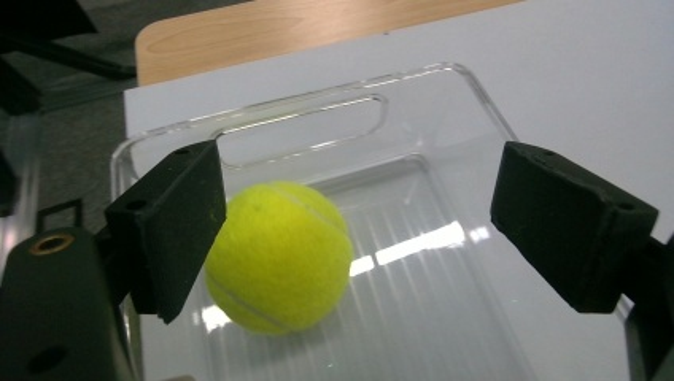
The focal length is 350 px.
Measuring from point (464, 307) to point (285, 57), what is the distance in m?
0.213

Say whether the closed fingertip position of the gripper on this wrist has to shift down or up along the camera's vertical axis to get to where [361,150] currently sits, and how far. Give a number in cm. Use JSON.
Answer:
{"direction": "up", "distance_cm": 2.1}

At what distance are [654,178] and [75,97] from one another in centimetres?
140.8

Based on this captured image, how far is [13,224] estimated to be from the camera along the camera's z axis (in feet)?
3.023

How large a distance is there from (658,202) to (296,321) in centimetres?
22.4

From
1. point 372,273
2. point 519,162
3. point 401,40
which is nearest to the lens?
point 519,162

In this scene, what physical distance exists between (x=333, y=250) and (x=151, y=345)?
0.107m

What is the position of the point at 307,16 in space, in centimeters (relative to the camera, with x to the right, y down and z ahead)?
(-2.7, -16.1, 31.7)

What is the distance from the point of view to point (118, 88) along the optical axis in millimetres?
1128

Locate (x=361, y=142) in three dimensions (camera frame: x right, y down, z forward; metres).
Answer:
(0.016, -0.031, 0.223)

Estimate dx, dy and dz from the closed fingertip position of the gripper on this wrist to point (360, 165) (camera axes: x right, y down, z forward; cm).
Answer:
(1.0, -1.1, 10.8)

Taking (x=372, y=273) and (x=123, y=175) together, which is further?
(x=372, y=273)

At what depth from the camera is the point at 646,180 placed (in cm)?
21.2

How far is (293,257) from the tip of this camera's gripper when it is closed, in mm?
48

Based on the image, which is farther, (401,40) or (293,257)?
(401,40)

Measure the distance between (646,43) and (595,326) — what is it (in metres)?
0.233

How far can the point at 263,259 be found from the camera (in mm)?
135

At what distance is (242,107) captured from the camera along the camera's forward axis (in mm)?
244

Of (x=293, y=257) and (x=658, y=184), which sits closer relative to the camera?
(x=293, y=257)

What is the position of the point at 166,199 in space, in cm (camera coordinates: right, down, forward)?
(-3.6, 0.2, 7.2)

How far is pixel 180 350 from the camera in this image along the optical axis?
0.169 meters

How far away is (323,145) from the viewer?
222mm

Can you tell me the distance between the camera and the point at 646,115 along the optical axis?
23.5cm

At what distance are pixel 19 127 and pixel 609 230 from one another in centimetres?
144.1

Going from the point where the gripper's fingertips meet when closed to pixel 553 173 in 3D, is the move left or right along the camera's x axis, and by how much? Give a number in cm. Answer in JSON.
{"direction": "right", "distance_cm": 4.6}

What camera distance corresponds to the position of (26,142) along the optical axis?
3.388 ft

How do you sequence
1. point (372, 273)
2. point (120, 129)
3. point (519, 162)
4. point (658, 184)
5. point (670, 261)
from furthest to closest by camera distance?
point (120, 129)
point (658, 184)
point (372, 273)
point (519, 162)
point (670, 261)
